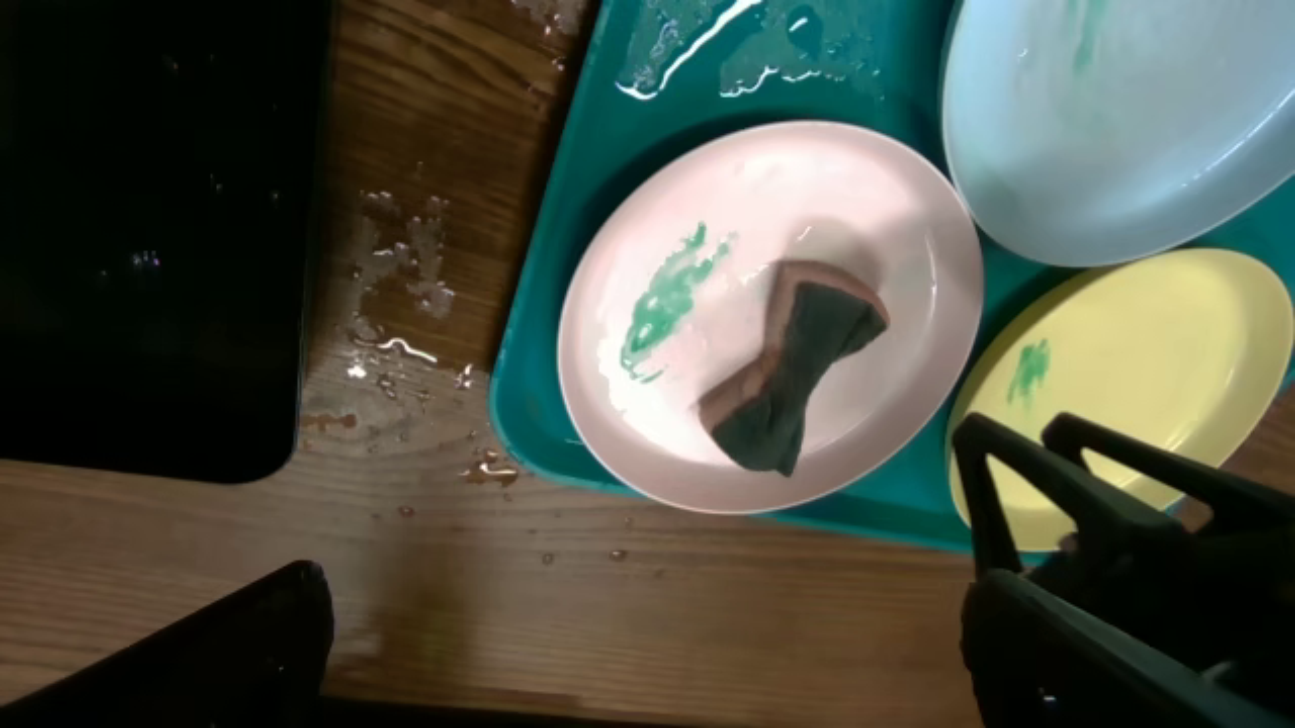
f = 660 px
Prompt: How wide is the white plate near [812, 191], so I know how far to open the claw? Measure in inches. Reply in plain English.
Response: The breadth of the white plate near [812, 191] is about 7.3 in.

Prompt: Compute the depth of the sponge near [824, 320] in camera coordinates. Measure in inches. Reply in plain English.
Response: The camera sees the sponge near [824, 320] at a depth of 10.6 in.

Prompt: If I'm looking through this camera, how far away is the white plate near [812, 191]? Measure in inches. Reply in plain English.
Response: Along the camera's viewing axis, the white plate near [812, 191] is 10.5 in out.

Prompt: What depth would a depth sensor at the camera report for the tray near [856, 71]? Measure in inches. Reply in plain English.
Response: From where the picture was taken, the tray near [856, 71] is about 9.8 in away.

